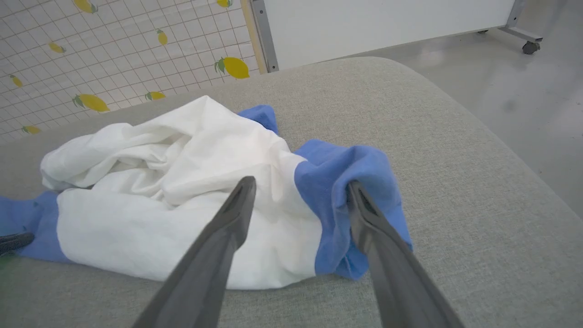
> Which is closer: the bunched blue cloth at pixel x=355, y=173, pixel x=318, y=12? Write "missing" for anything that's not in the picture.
That's the bunched blue cloth at pixel x=355, y=173.
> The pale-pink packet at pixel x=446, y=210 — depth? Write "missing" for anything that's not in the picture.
missing
